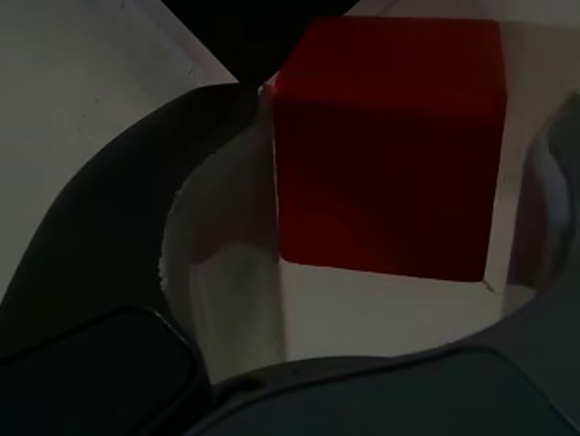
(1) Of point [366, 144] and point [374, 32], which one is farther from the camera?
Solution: Between point [374, 32] and point [366, 144], the object deeper in the scene is point [374, 32].
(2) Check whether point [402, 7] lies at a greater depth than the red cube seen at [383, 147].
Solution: Yes
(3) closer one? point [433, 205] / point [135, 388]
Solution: Of point [433, 205] and point [135, 388], the lower depth value goes to point [135, 388].
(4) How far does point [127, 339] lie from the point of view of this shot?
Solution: From the lens, point [127, 339] is about 71 millimeters away.
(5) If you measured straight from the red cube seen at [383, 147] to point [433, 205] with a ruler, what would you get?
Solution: The distance separating the red cube seen at [383, 147] and point [433, 205] is roughly 13 millimeters.
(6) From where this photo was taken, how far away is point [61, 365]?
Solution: The range from the camera to point [61, 365] is 69 millimeters.
